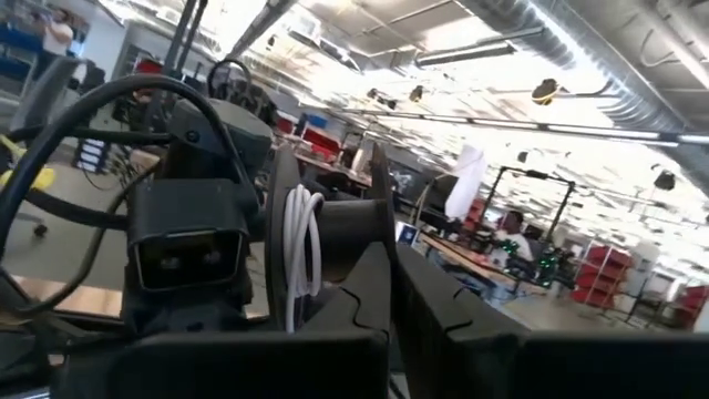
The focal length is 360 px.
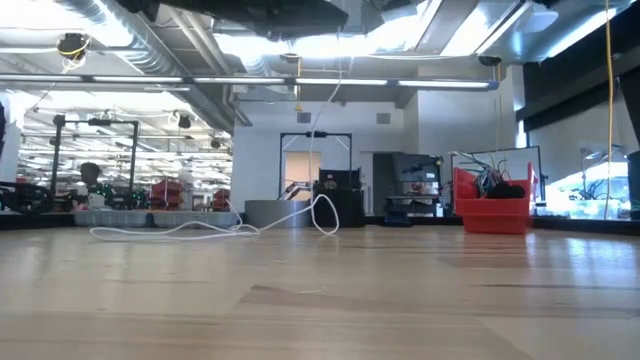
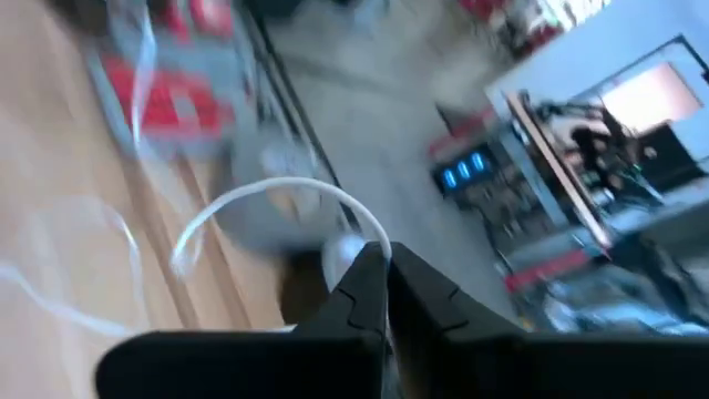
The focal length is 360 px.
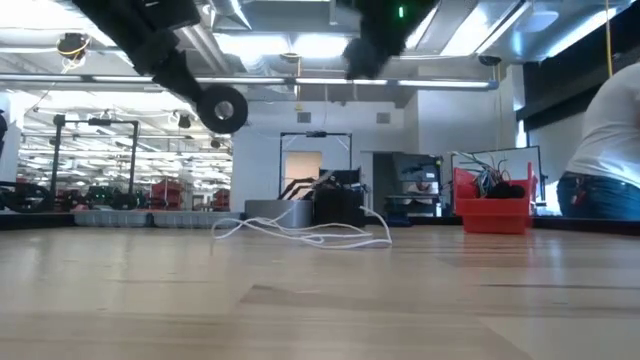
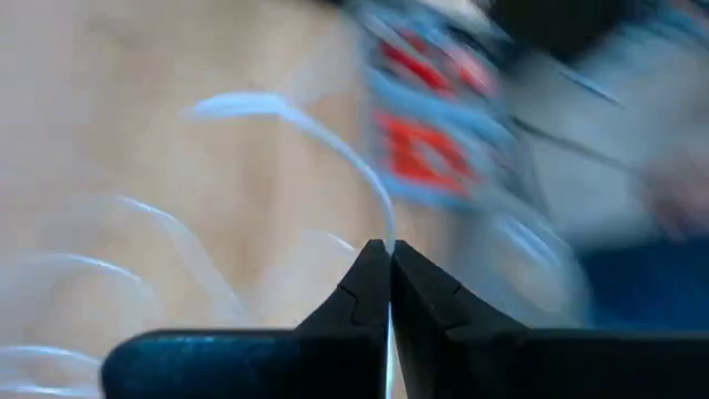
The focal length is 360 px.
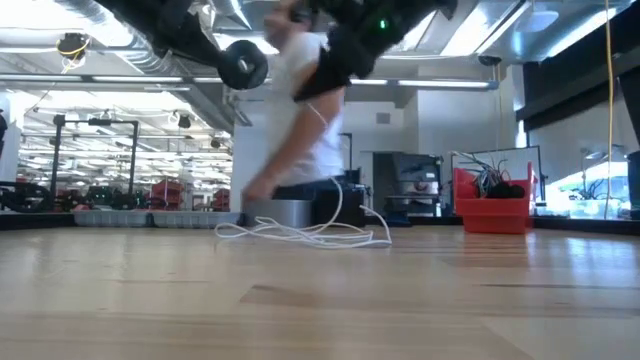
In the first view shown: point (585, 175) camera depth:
5.1m.
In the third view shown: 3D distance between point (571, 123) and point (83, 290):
3.3m.
